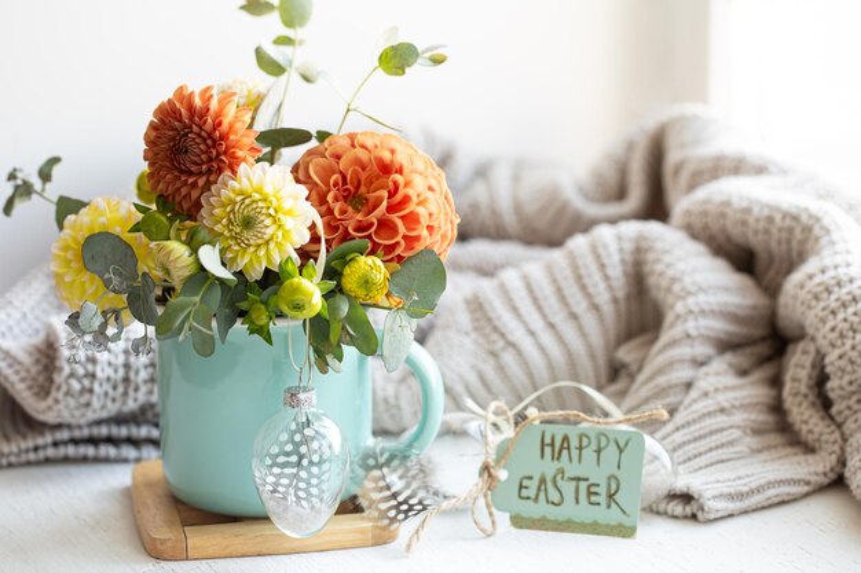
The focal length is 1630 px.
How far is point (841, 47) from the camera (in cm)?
94.6
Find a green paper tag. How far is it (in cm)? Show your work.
Location: (572, 480)
Edge pixels: (499, 481), (641, 480)
Span in the image = sqrt((641 - 499)^2 + (481 - 480)^2) = 142 px
True span ≈ 6.1 cm
Distance = focal length * true span / span in the image = 1630 * 6.1 / 142 = 70.0 cm
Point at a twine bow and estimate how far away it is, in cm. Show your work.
Location: (505, 428)
Edge pixels: (406, 548), (601, 395)
Span in the image = sqrt((601 - 406)^2 + (548 - 395)^2) = 248 px
True span ≈ 10.9 cm
Distance = focal length * true span / span in the image = 1630 * 10.9 / 248 = 71.6 cm
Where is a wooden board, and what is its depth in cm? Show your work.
Location: (231, 532)
Edge pixels: (135, 515), (396, 537)
Span in the image = sqrt((396 - 135)^2 + (537 - 515)^2) = 262 px
True span ≈ 11.1 cm
Distance = focal length * true span / span in the image = 1630 * 11.1 / 262 = 69.1 cm
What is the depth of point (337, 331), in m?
0.638
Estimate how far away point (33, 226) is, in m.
0.873
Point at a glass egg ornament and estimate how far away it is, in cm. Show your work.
Location: (300, 465)
Edge pixels: (299, 388), (301, 537)
Span in the image = sqrt((301 - 299)^2 + (537 - 388)^2) = 149 px
True span ≈ 6.0 cm
Distance = focal length * true span / span in the image = 1630 * 6.0 / 149 = 65.6 cm
